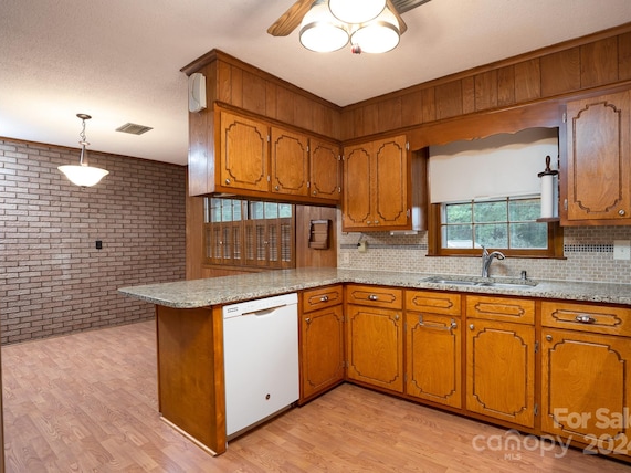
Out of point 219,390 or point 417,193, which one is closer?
point 219,390

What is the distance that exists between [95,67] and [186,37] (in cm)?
88

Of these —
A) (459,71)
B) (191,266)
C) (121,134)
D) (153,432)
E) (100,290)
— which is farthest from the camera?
(191,266)

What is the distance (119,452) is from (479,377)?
228 cm

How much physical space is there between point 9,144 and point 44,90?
6.59ft

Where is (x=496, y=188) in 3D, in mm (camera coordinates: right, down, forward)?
(1443, -382, 2823)

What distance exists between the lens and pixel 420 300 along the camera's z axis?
2.54 meters

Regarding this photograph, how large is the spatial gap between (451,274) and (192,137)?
2.34m

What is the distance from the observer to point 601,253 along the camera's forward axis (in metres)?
2.39

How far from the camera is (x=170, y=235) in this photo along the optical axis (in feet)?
19.1

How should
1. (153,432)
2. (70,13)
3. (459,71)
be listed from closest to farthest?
(70,13)
(153,432)
(459,71)

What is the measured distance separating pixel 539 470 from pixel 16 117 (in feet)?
16.9

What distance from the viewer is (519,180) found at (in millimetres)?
2714

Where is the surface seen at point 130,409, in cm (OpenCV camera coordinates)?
(-137, 128, 262)

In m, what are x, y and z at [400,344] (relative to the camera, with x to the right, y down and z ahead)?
(0.64, 0.81, 2.67)

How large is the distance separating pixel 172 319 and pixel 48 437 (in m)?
1.10

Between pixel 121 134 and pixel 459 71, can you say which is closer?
pixel 459 71

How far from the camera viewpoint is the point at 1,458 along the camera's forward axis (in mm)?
913

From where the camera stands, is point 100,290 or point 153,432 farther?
point 100,290

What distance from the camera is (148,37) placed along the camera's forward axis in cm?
219

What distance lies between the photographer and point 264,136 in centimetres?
276

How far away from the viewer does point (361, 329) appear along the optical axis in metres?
2.87

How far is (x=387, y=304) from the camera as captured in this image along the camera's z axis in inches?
107
